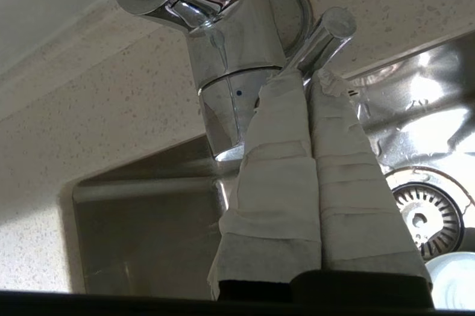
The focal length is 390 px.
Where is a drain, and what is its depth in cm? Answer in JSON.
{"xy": [431, 215], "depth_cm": 40.4}
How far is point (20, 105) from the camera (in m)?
0.380
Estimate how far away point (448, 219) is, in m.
0.396
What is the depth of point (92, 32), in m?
0.301
